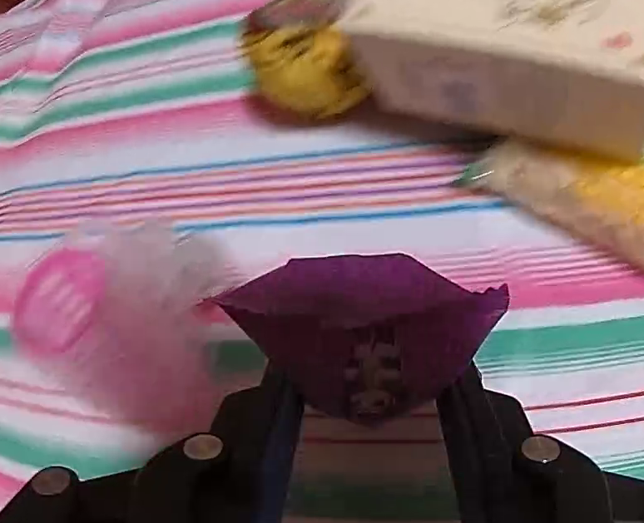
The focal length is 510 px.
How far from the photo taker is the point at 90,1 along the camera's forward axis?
0.35 metres

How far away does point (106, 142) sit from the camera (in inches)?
9.51

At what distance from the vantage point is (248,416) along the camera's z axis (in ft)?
0.30

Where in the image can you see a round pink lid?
(86, 305)

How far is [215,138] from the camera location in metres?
0.22

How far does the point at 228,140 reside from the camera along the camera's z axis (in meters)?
0.22

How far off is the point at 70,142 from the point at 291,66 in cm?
14.9

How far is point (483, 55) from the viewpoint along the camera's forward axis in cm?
12.7

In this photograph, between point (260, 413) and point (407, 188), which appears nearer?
point (260, 413)

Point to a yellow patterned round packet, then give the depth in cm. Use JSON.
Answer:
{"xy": [304, 59], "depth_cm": 17.1}

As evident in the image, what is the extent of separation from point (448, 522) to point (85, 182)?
8.40 inches

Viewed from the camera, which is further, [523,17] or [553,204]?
[553,204]

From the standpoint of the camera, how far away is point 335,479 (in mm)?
141

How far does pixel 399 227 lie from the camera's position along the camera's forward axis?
0.580ft

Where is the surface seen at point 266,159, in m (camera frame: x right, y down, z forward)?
(-0.023, -0.042, 0.207)

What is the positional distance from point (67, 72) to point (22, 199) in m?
0.11

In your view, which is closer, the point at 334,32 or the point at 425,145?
the point at 334,32

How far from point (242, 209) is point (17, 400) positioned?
125 millimetres

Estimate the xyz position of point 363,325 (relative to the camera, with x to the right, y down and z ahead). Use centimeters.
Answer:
(0.7, 1.2, 9.4)
